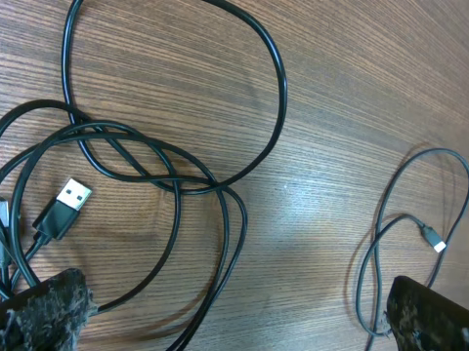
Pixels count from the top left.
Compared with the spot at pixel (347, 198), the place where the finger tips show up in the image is lower.
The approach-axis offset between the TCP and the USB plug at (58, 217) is 6.0 centimetres.
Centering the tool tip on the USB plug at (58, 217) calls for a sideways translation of 9.1 centimetres left.
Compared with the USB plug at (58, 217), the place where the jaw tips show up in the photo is lower.
